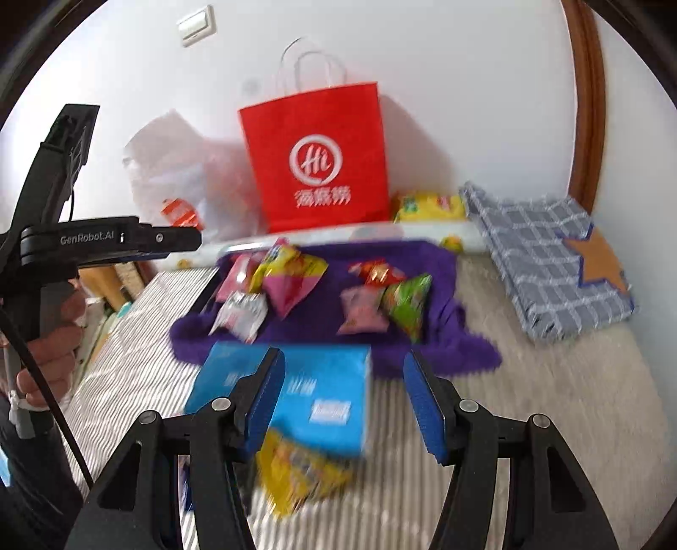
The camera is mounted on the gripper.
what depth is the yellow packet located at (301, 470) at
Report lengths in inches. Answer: 5.2 inches
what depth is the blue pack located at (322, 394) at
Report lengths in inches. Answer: 7.2 inches
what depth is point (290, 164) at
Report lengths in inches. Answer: 15.2 inches
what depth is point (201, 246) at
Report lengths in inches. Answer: 17.7 inches
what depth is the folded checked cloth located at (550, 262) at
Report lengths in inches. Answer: 11.7 inches
